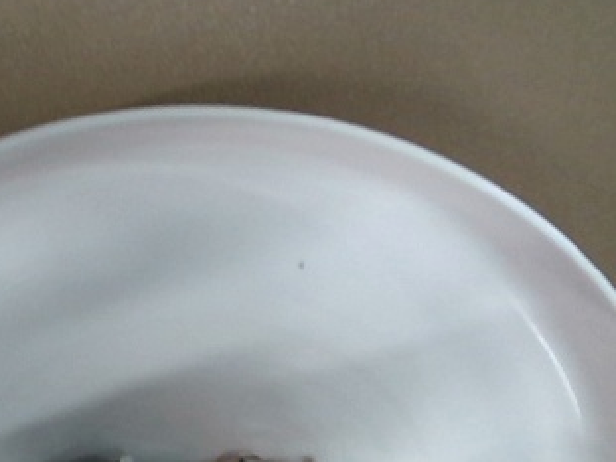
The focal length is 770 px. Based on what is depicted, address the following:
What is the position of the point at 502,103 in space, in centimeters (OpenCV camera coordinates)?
(3.3, -2.2, 13.9)

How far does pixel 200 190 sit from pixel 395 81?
3.9 centimetres

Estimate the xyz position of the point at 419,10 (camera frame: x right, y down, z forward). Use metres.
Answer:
(0.018, -0.037, 0.133)

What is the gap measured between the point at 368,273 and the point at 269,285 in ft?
0.06

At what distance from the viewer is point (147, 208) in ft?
0.41

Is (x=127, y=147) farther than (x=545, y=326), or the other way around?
(x=545, y=326)

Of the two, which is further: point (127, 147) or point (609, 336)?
point (609, 336)

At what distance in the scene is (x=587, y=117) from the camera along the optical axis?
143mm

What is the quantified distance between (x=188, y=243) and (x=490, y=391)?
2.55 inches

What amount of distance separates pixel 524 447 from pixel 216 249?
7.4 cm

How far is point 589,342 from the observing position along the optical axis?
0.14m

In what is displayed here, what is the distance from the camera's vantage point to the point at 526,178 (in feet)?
0.47

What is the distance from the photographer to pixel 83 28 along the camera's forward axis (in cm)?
12.4

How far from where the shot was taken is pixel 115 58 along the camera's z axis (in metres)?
0.13

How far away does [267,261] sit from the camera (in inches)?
5.28

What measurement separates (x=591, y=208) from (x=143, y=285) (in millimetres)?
83

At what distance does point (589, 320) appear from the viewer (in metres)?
0.14

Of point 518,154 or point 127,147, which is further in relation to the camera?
point 518,154

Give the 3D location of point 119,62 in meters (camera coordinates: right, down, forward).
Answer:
(-0.032, -0.028, 0.126)

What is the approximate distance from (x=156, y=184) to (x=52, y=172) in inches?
0.67

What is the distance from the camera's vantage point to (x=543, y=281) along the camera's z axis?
0.14 metres
